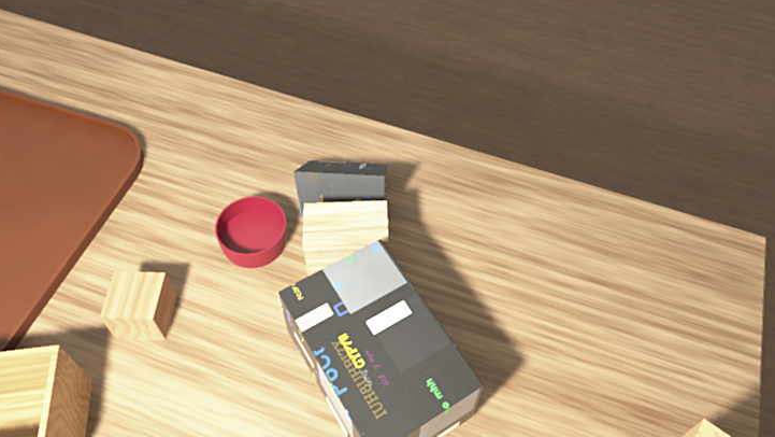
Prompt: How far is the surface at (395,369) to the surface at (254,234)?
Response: 20.7 centimeters.

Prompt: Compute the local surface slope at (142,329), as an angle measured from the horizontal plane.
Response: 90 degrees.

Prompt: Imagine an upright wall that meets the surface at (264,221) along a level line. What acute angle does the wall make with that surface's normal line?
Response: 0 degrees.

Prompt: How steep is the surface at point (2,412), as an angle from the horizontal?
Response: 0 degrees.

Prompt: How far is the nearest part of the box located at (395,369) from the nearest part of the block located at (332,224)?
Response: 0.4 centimeters.

